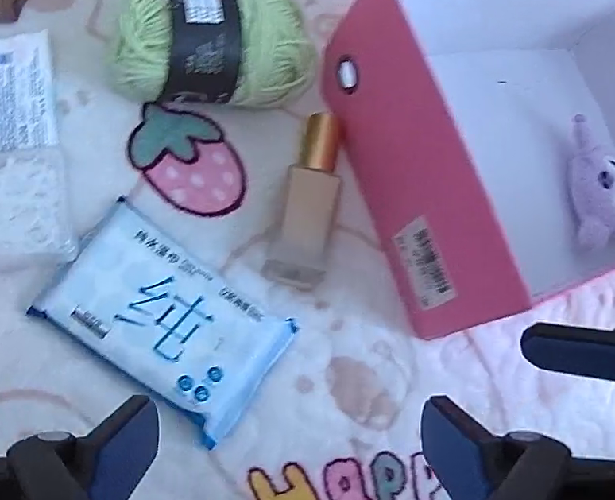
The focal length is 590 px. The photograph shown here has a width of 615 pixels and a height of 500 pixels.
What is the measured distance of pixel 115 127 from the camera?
0.338 metres

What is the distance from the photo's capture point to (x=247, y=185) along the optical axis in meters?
0.357

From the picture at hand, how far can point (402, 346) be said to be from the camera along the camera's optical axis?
35.7 centimetres

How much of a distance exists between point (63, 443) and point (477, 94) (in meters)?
0.420

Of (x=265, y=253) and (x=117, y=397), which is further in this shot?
(x=265, y=253)

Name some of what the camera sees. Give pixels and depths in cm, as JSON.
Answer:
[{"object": "purple plush", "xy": [607, 199], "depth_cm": 41.3}, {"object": "pink box", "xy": [541, 136], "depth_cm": 45.3}]

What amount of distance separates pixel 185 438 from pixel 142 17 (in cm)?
22.4

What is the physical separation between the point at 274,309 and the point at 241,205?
0.065 meters

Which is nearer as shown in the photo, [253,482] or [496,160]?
[253,482]

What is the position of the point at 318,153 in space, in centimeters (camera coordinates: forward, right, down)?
(36.1, 0.7, -5.9)

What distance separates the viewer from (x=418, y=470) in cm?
33.2

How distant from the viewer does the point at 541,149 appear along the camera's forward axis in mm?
449

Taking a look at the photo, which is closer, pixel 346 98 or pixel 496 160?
pixel 346 98

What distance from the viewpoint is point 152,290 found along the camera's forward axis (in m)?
0.303

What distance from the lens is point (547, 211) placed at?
430mm

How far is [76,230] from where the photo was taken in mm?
313

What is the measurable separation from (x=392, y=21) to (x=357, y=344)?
18.5 cm

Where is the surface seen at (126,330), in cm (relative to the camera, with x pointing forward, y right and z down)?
(29.0, -9.2, 4.0)
